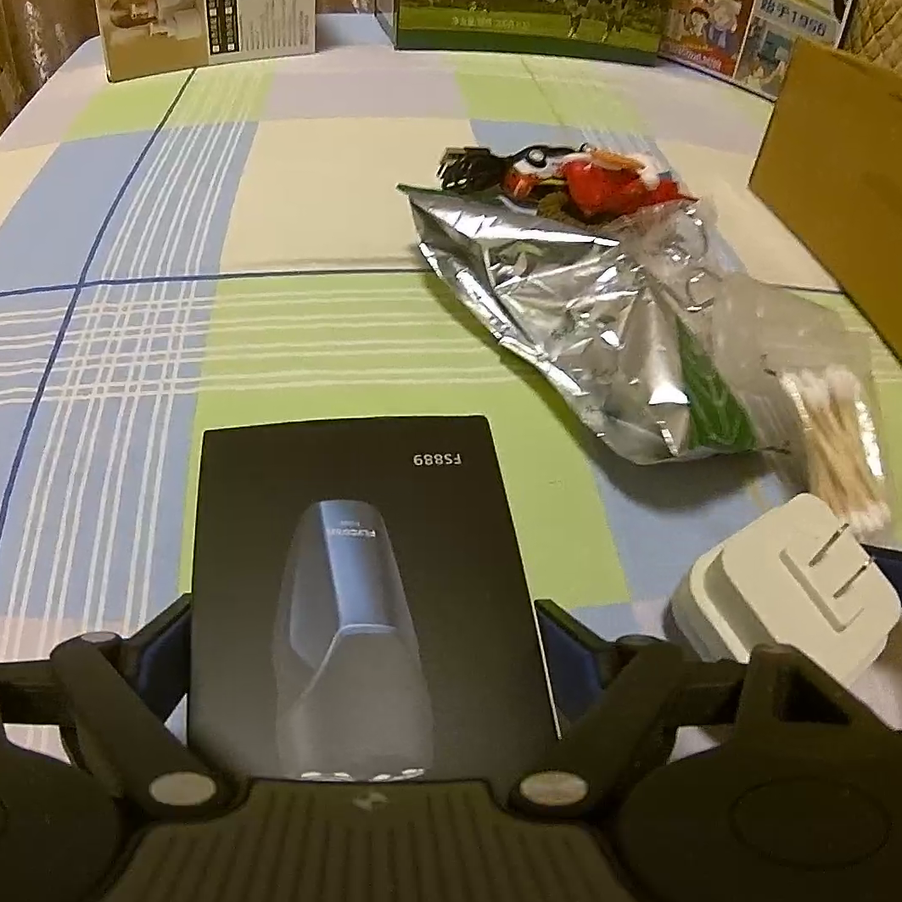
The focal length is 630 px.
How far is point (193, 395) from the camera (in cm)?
24.0
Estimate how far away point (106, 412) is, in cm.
23.4
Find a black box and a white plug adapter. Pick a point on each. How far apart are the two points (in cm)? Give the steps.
Black box: pixel (364, 630), depth ~ 11.9 cm
White plug adapter: pixel (792, 580), depth ~ 15.5 cm
Offset in the image plane ~ 12.6 cm
Depth offset = 15.5 - 11.9 = 3.6 cm
Distance = sqrt(offset in the image plane**2 + depth offset**2) = sqrt(12.6**2 + 3.6**2) = 13.1 cm
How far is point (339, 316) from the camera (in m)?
0.27
